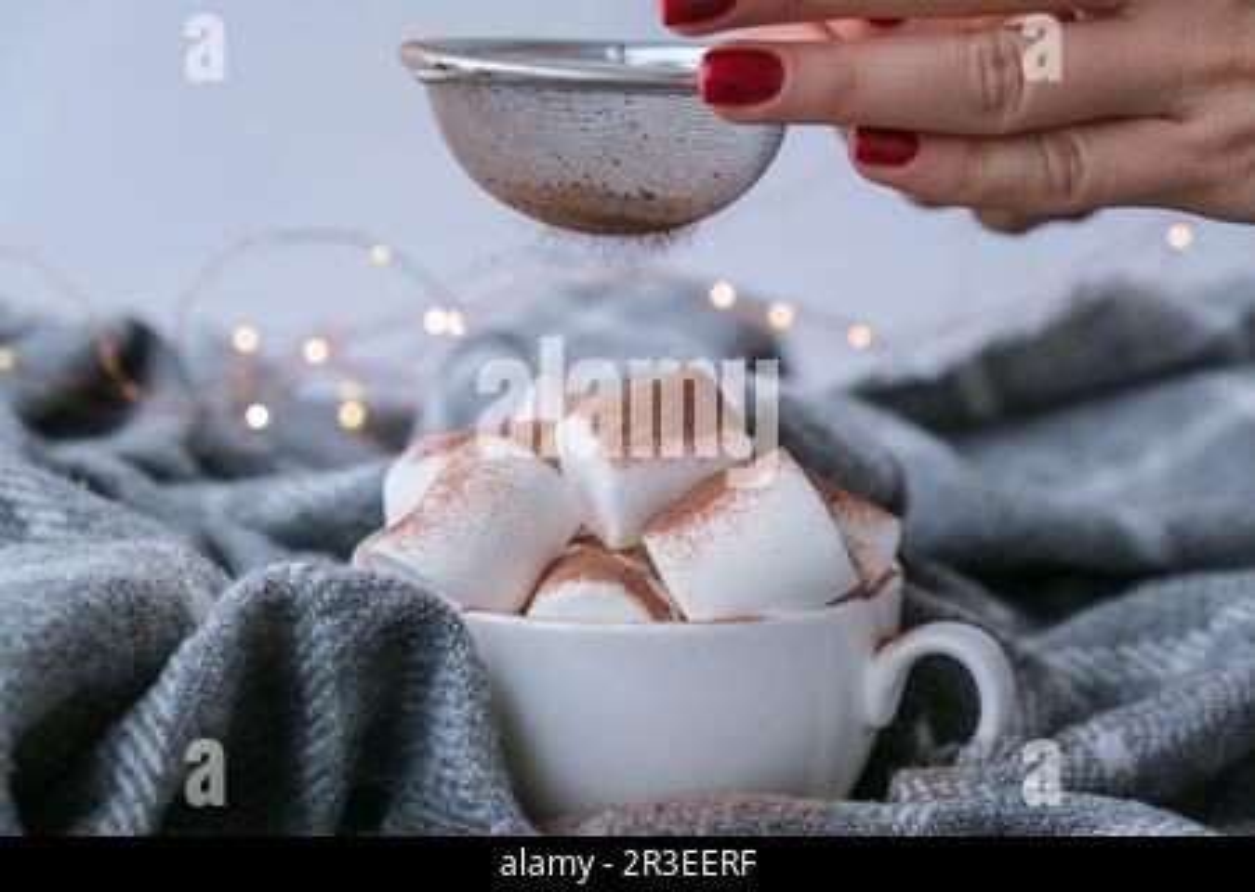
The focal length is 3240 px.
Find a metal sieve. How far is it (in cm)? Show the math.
Pixel: (589, 132)
Endpoints: (405, 62), (762, 174)
Apparent span = √((762 - 405)² + (174 - 62)²) = 374 px
Physical span ≈ 8.0 cm
Depth = focal length · physical span / apparent span = 3240 · 8.0 / 374 = 69.3 cm
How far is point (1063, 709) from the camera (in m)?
0.69
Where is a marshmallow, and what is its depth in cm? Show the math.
Pixel: (481, 528)
Endpoints: (358, 567), (567, 489)
Apparent span = √((567 - 358)² + (567 - 489)²) = 223 px
Physical span ≈ 4.2 cm
Depth = focal length · physical span / apparent span = 3240 · 4.2 / 223 = 61.0 cm
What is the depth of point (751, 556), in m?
0.60
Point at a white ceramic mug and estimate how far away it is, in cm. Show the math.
Pixel: (712, 703)
Endpoints: (500, 720), (1008, 675)
Apparent span = √((1008 - 500)² + (720 - 675)²) = 510 px
Physical span ≈ 9.5 cm
Depth = focal length · physical span / apparent span = 3240 · 9.5 / 510 = 60.4 cm
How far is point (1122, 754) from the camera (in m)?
0.63
